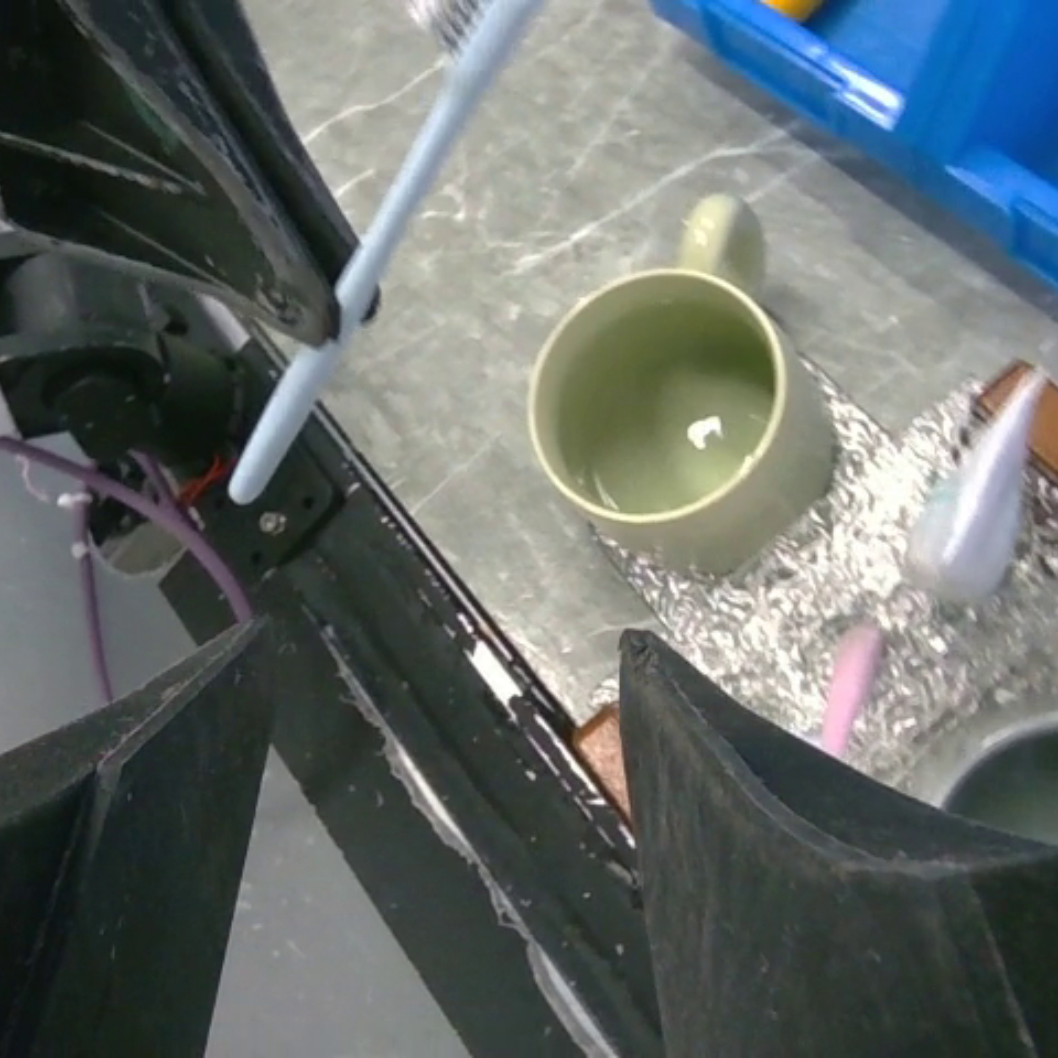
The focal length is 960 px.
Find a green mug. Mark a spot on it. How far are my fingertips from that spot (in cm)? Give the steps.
Where the fingertips would meet: at (441, 645), depth ≈ 14.9 cm
Green mug: at (677, 419), depth ≈ 41.2 cm
Forward = object depth − fingertip depth = 41.2 − 14.9 = 26.3 cm
Right of the fingertips ≈ 9.2 cm
Down from the fingertips ≈ -6.4 cm
Distance = √(forward² + right² + down²) = √(26.3² + 9.2² + (-6.4)²) = 28.6 cm
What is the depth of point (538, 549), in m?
0.435
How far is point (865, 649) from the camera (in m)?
0.332
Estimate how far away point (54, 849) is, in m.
0.073
